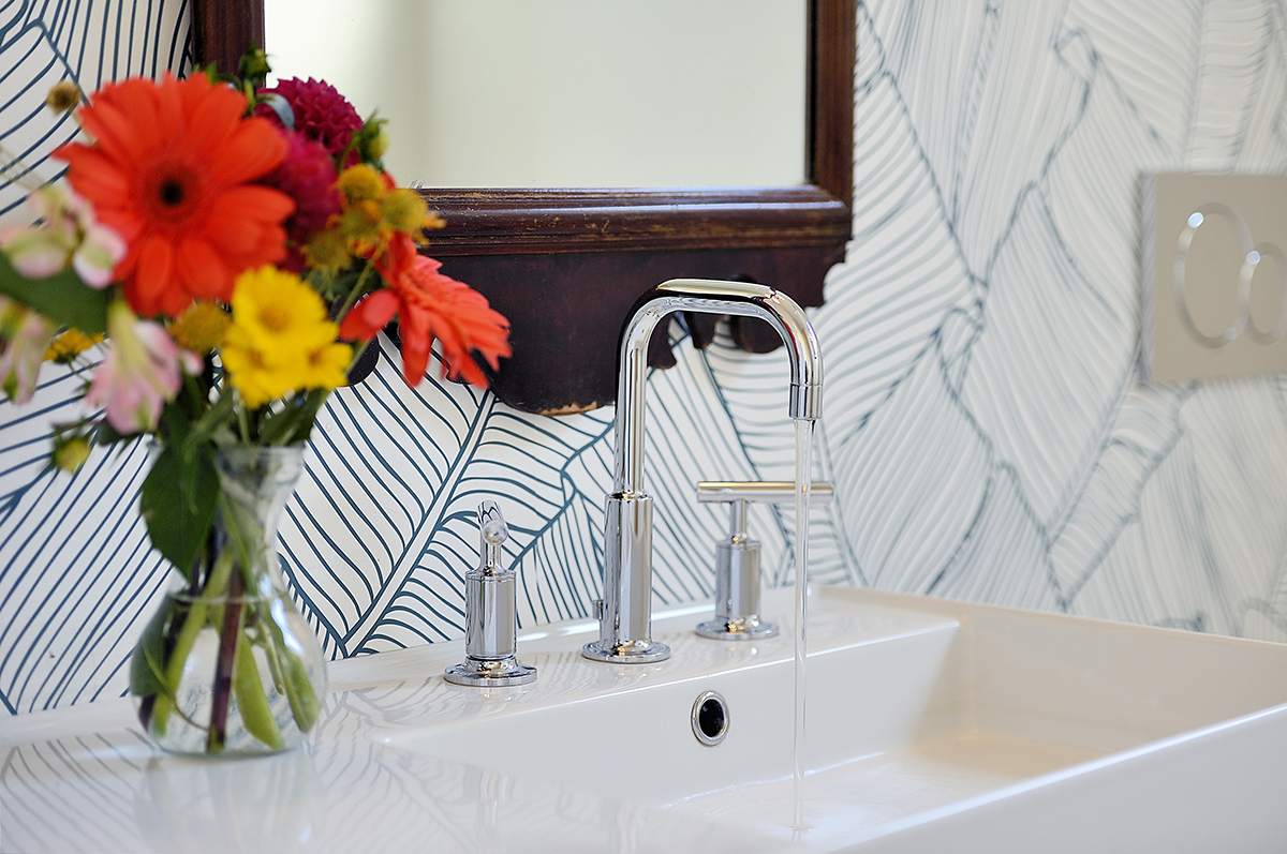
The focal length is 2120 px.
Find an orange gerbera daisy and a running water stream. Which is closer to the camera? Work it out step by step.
Orange gerbera daisy: pixel (180, 186), depth ≈ 91.0 cm
Running water stream: pixel (799, 608), depth ≈ 117.6 cm
Comparison: 91.0 < 117.6
Closer to the camera: orange gerbera daisy
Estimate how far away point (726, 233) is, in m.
1.382
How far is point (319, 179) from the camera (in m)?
0.943
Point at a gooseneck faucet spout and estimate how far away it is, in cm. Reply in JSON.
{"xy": [629, 454], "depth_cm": 123.7}
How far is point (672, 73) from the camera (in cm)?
135.5
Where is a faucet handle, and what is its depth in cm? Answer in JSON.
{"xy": [490, 614], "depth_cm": 119.3}
